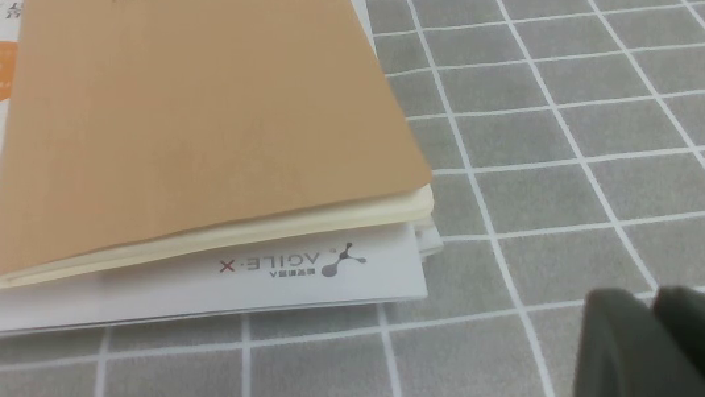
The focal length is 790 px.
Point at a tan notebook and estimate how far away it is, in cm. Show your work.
Location: (191, 89)
Edge pixels: (7, 123), (378, 63)
Size in pixels = sqrt((378 - 7)**2 + (123 - 63)**2) = 376 px
Physical size ~ 13.8 cm
Depth = focal length * physical size / size in pixels = 790 * 13.8 / 376 = 29.0 cm
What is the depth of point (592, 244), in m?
0.295
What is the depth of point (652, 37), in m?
0.397
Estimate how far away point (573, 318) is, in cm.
27.1
